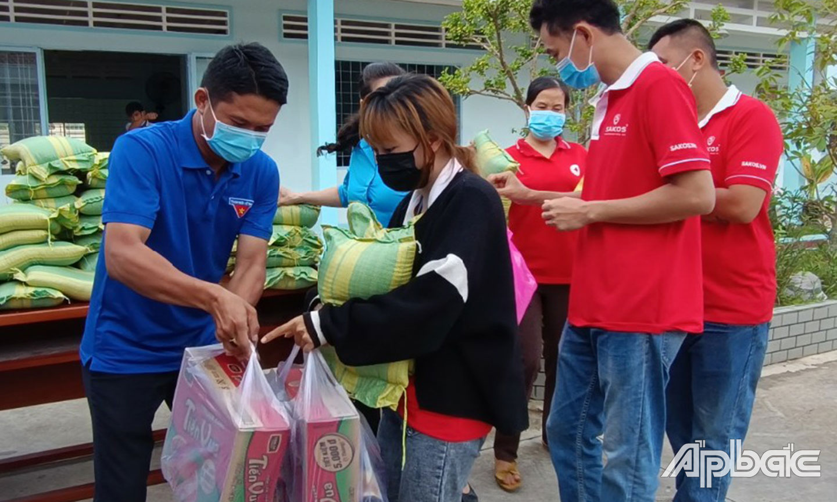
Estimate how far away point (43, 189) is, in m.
2.787
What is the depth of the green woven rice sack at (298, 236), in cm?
313.5
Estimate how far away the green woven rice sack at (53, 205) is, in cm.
275.6
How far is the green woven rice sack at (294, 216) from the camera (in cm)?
323.2
